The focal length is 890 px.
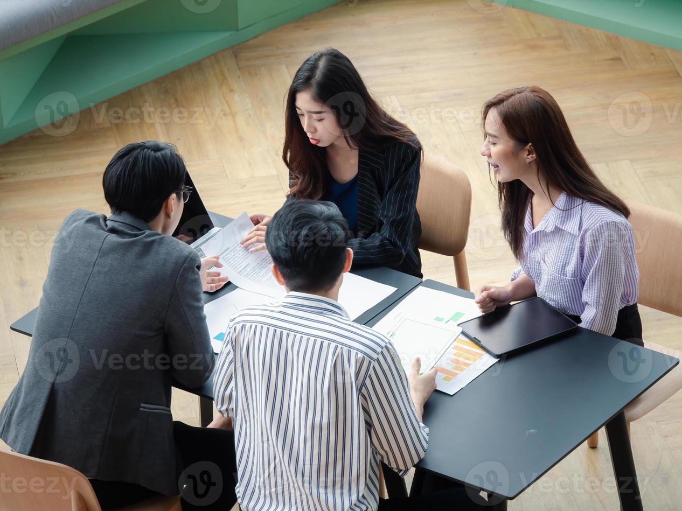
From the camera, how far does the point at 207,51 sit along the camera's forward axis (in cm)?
507

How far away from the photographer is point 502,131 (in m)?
2.42

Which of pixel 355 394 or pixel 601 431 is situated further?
pixel 601 431

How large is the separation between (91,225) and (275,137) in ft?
8.21

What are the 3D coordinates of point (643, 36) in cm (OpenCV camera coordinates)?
(173, -125, 510)

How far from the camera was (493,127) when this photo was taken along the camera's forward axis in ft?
8.00

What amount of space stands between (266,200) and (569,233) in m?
1.95

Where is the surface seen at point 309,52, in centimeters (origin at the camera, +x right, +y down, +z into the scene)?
(-18, -116, 509)

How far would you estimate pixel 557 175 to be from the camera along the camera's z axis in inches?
94.5

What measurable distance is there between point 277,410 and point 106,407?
0.47 meters

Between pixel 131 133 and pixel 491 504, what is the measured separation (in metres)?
3.12

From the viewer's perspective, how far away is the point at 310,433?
1.76 meters

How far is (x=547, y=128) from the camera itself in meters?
2.36

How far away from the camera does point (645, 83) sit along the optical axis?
4.79 meters

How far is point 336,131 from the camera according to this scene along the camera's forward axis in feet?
8.80

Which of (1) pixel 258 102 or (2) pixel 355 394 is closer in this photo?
(2) pixel 355 394

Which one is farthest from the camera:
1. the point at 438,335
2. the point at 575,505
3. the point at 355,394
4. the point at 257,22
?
the point at 257,22

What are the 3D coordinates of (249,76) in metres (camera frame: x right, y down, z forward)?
(-0.51, -1.00, 4.94)

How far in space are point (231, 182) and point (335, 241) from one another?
2423mm

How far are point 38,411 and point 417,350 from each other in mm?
913

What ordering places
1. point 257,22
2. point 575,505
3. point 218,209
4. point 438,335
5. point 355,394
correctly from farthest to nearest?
point 257,22 → point 218,209 → point 575,505 → point 438,335 → point 355,394

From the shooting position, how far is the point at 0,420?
2.13 m

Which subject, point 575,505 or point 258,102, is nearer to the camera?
point 575,505
